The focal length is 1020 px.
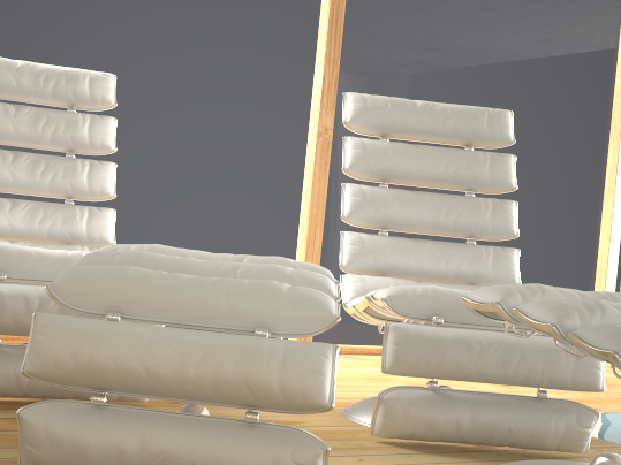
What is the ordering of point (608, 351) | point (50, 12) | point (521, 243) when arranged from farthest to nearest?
point (521, 243) → point (50, 12) → point (608, 351)

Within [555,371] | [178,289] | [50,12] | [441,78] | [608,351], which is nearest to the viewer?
[608,351]

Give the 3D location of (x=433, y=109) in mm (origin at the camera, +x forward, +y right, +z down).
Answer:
(3308, 392, -393)

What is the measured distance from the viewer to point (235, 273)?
209 cm

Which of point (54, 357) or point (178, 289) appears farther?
point (178, 289)

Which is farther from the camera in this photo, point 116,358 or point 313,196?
point 313,196

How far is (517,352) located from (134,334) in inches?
42.8

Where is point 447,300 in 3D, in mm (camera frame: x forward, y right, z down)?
(2601, 342, 172)

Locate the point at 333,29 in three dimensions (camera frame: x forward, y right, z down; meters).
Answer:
(4.32, 0.09, -0.86)

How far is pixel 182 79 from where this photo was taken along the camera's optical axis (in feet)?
13.0

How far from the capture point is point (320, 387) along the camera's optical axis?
1802 millimetres

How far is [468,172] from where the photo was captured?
3249mm

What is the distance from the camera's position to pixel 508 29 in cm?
493

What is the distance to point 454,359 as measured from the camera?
249cm

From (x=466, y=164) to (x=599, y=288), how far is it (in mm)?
2409

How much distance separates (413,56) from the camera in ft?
15.1

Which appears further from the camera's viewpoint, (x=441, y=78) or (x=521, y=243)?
(x=521, y=243)

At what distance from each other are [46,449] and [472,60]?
3459mm

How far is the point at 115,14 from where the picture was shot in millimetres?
3780

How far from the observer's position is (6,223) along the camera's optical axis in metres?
3.01

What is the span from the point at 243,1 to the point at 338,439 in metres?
2.15

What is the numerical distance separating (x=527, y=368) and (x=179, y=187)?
1.85 metres

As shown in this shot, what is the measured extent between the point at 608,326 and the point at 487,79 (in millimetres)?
3159
